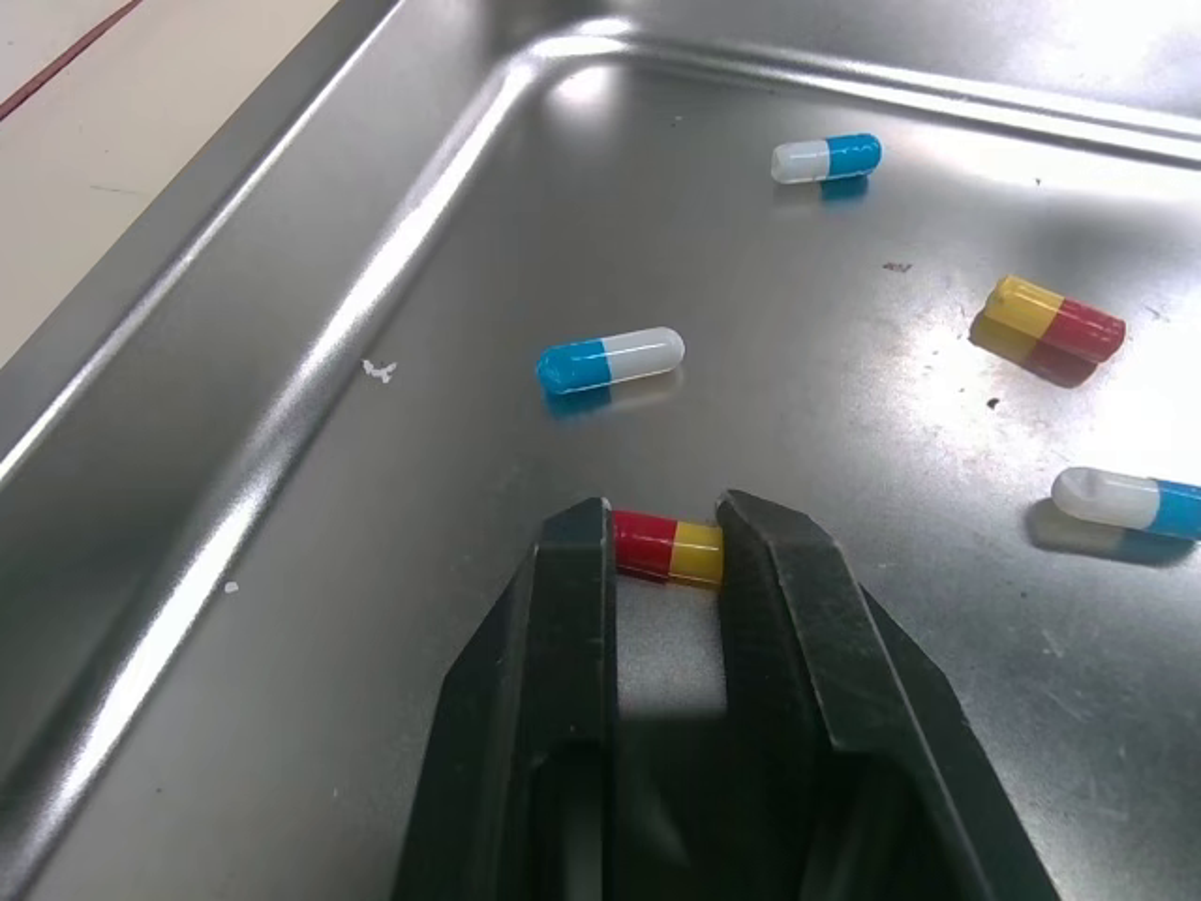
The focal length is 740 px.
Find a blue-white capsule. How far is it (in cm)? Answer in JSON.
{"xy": [603, 361], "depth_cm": 11.2}
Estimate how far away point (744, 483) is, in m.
0.10
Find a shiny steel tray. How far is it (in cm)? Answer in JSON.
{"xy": [464, 186], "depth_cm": 13.8}
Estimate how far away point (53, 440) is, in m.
0.09
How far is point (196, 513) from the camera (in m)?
0.10
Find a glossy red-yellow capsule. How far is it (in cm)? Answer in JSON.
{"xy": [661, 549], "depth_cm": 9.9}
